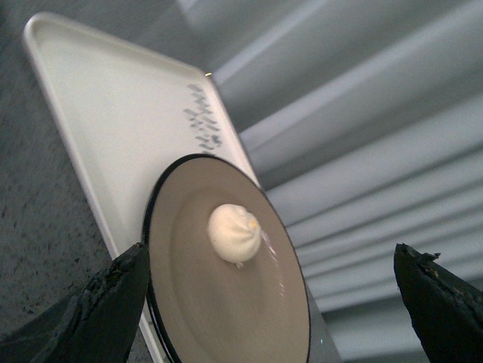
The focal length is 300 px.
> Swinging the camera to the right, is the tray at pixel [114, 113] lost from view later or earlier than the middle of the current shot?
Earlier
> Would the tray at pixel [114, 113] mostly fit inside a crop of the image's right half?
No
